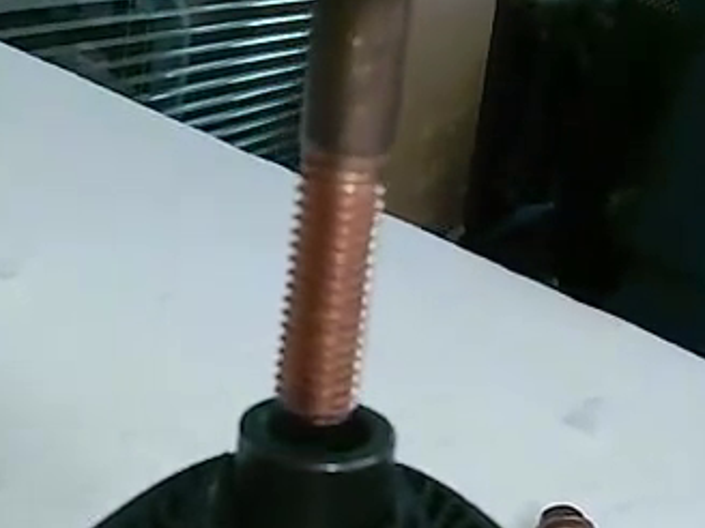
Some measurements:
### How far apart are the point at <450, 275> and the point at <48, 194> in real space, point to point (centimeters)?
~20.0 cm

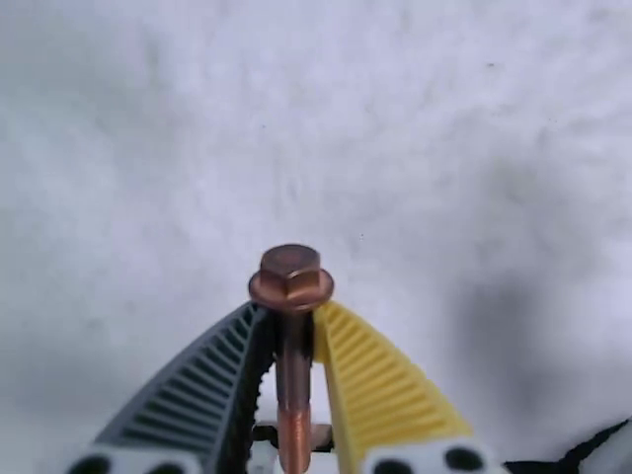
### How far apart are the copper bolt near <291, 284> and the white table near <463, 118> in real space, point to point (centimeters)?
~11.2 cm

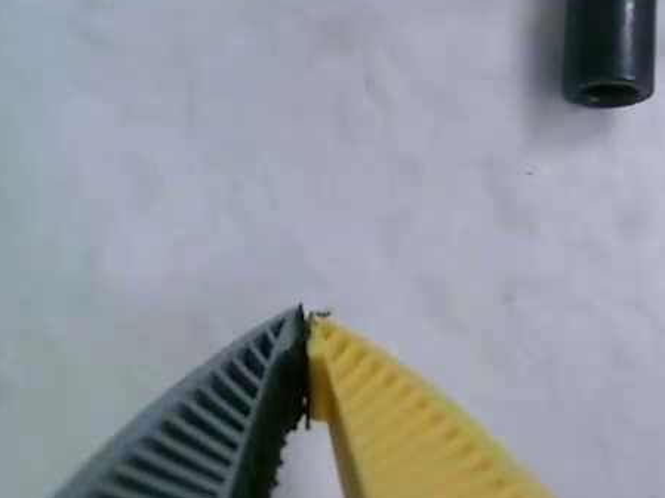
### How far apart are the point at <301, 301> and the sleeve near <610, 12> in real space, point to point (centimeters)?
~8.5 cm

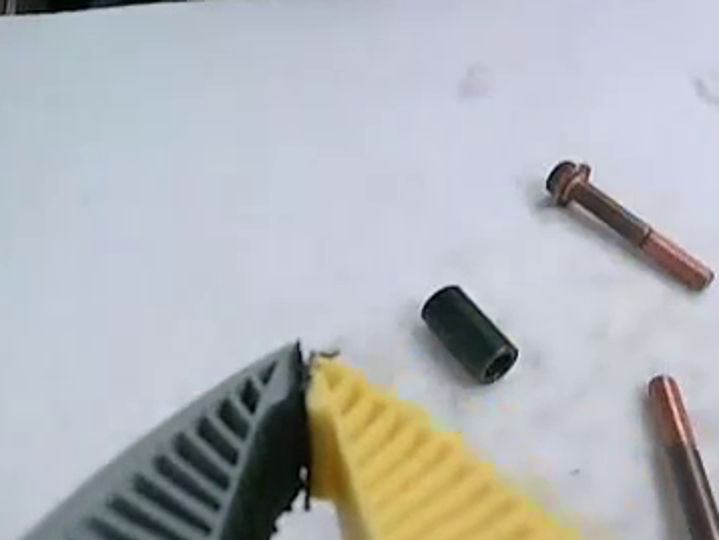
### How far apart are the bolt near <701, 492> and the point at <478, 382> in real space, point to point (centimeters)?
~7.7 cm

